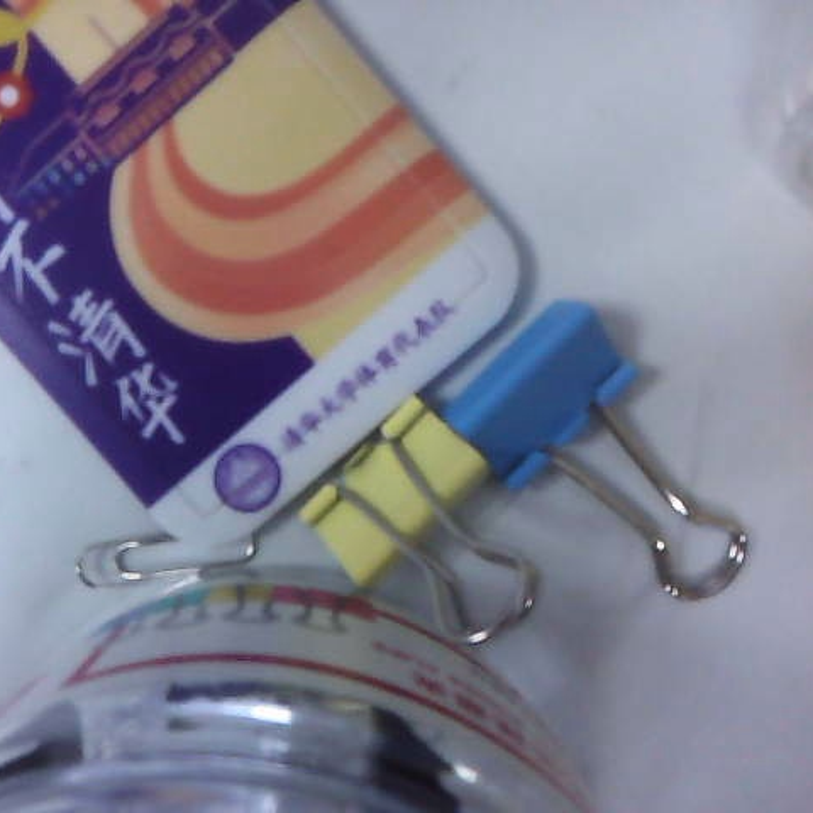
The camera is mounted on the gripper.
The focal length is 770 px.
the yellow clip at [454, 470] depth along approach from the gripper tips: 0.032 m
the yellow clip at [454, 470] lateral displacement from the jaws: right: 0.031 m
